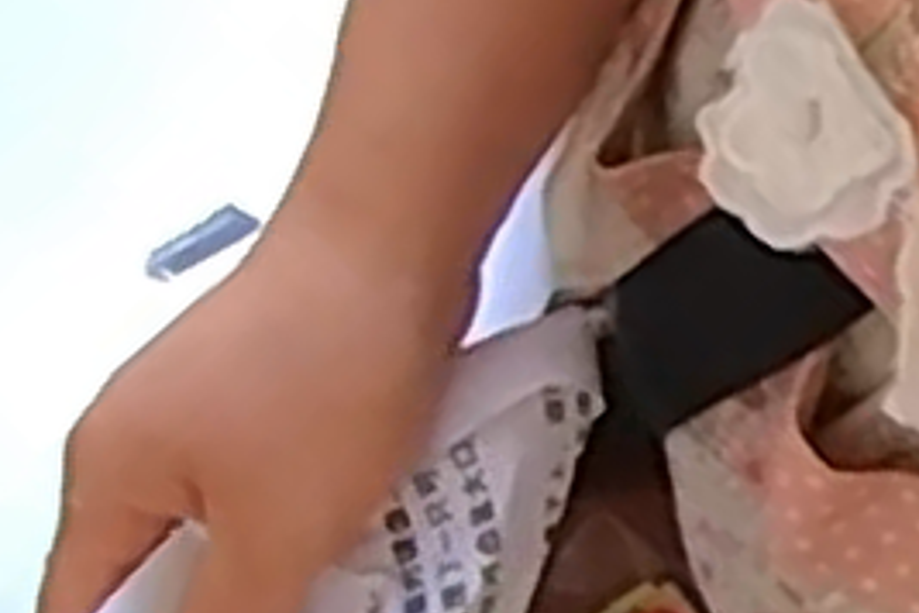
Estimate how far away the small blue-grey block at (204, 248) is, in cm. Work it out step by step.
Endpoints: (148, 280), (255, 214)
Physical span ≈ 3.6 cm
Apparent span = √((255 − 148)² + (280 − 214)²) = 126 px
Focal length ≈ 1990 px
Depth = focal length × physical span ÷ apparent span = 1990 × 3.6 ÷ 126 = 56.9 cm
